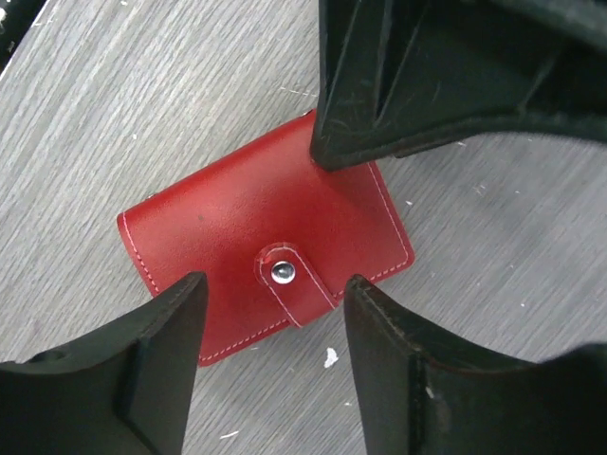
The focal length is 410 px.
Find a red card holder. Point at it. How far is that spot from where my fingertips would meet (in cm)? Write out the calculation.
Where the fingertips would meet: pixel (272, 282), depth: about 14.9 cm
Red card holder: pixel (284, 227), depth: about 16.2 cm
Ahead = object depth - fingertip depth = 16.2 - 14.9 = 1.3 cm
Right of the fingertips: about 0.4 cm
Down from the fingertips: about -2.0 cm
Distance = sqrt(ahead^2 + right^2 + down^2) = sqrt(1.3^2 + 0.4^2 + (-2.0)^2) = 2.4 cm
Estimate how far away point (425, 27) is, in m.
0.100
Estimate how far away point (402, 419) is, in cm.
8.0
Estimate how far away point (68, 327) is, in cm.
19.0
